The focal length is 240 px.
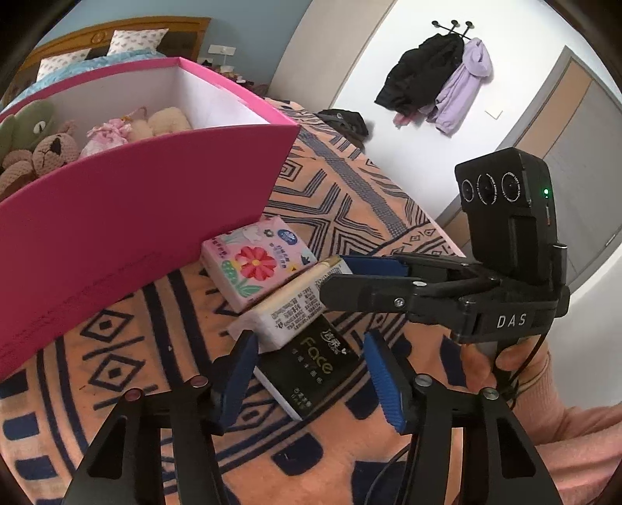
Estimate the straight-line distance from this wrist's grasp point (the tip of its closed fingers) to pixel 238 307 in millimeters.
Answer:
51

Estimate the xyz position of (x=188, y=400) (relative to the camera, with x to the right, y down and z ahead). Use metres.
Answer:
(-0.040, 0.041, 0.062)

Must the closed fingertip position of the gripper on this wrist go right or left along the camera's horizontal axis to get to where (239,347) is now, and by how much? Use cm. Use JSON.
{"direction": "left", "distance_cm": 3.1}

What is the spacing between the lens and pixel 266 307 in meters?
0.112

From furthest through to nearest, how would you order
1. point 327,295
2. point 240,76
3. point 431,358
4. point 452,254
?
point 240,76, point 452,254, point 431,358, point 327,295

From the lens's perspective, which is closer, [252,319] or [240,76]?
[252,319]

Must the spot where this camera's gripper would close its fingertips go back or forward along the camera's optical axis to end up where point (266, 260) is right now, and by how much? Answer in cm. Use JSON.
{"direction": "forward", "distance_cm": 3.2}

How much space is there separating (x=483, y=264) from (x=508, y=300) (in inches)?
2.91

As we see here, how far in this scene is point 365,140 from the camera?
1461 mm

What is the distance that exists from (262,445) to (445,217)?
1.492 meters

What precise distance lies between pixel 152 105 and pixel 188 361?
0.303 meters

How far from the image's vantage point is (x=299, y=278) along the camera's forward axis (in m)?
0.133

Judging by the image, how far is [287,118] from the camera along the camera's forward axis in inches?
5.15

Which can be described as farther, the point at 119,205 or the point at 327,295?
the point at 327,295

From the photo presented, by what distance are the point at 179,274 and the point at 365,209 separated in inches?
9.81

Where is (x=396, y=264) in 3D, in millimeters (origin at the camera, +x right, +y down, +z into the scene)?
(61, -7, 166)

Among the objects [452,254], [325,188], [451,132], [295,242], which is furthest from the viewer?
[451,132]

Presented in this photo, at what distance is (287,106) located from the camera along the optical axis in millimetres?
476

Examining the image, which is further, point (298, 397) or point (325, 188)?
point (325, 188)

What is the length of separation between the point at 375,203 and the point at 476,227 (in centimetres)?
20.4

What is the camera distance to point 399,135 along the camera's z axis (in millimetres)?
1277

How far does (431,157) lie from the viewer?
1.191 meters

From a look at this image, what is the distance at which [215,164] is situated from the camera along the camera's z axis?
0.353ft

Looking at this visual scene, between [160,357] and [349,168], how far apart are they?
14.79 inches

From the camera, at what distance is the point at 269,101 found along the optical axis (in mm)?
460

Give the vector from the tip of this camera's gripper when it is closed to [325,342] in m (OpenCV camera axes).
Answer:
(0.009, 0.011, 0.025)

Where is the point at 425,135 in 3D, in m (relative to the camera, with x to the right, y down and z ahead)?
(0.688, -0.839, 1.157)
